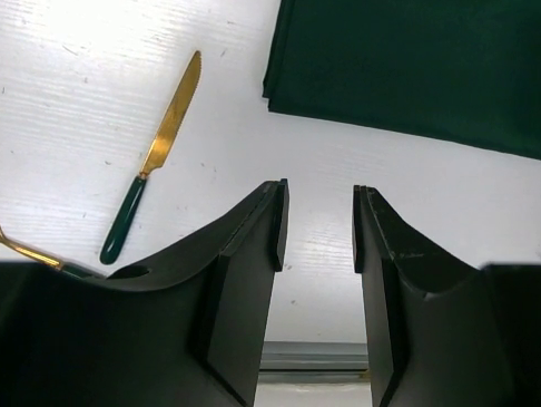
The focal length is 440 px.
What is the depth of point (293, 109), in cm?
38.3
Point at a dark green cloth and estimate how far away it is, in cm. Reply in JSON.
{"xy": [454, 1], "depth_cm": 41.6}
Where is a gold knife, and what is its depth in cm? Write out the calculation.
Pixel: (175, 113)
Edges: (104, 264), (201, 61)
Span in the image = sqrt((201 - 104)^2 + (264 - 61)^2) = 225 px
Real span: about 19.0 cm
Depth = focal length * real span / span in the image = 440 * 19.0 / 225 = 37.2 cm
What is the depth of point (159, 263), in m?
0.080
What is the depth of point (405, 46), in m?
0.406
